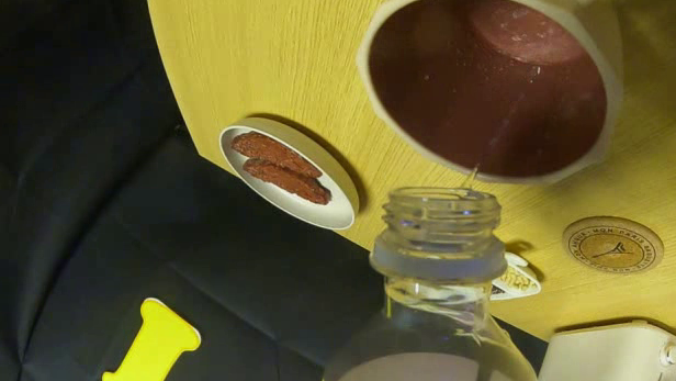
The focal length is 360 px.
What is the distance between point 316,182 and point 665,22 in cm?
41.8

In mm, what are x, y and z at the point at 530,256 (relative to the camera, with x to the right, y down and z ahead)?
(219, 83, 363)

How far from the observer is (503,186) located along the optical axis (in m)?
0.294

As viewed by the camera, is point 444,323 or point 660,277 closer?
point 444,323

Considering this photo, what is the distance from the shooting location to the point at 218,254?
737 millimetres

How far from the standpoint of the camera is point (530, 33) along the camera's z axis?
5.81 inches

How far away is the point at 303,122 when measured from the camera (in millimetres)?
394

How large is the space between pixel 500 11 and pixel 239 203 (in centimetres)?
72.4

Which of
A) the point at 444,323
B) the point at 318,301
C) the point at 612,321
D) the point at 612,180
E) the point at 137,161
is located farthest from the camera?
the point at 137,161

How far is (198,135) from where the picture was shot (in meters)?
0.605

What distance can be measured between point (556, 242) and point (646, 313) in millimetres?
207

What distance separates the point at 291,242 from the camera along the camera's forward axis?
739mm

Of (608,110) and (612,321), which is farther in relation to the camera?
(612,321)

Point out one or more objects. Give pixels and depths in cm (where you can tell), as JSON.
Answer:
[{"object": "cup", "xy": [494, 74]}, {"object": "coaster", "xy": [612, 245], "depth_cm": 25.1}]

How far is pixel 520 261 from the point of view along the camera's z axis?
1.160ft

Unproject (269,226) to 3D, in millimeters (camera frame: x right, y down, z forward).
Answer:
(-149, 84, 760)

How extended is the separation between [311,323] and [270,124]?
1.463 ft

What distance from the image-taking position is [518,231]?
0.337m
